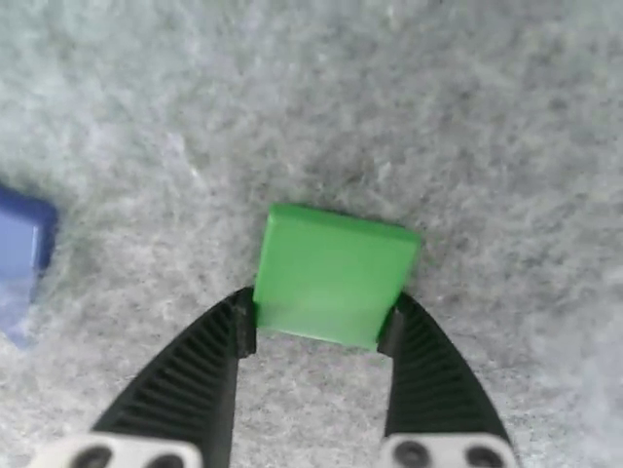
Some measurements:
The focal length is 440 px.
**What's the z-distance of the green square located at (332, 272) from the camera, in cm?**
11.1

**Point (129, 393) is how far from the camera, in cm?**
8.7

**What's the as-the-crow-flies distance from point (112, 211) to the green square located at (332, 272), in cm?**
5.7

